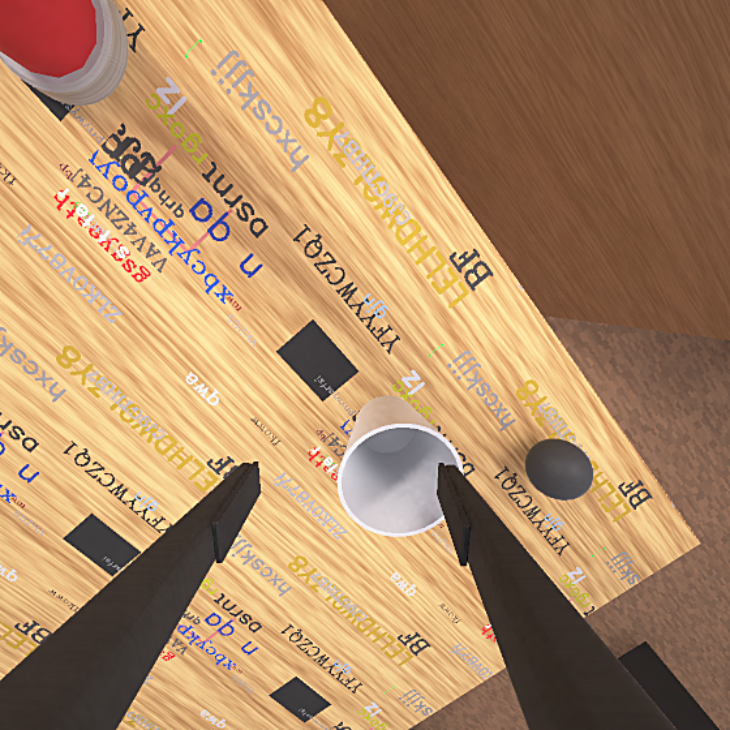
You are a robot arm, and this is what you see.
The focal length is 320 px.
Of the ball at x=559, y=469 and the surface at x=665, y=458, which lies nearer to the camera?
ball at x=559, y=469
Of the surface at x=630, y=554 and the cup at x=394, y=469, which lies nearer to the camera?
cup at x=394, y=469
Of the surface at x=175, y=204 and the surface at x=224, y=438, which lies nearer to the camera?
surface at x=175, y=204
Find the real distance, not the image one, between the cup at x=394, y=469 and the ball at x=559, y=469. Give it in cm. Digits only.
14.7
How far away does the surface at x=456, y=230 sit from the point where this was shot in cm? Digits only.
28.2
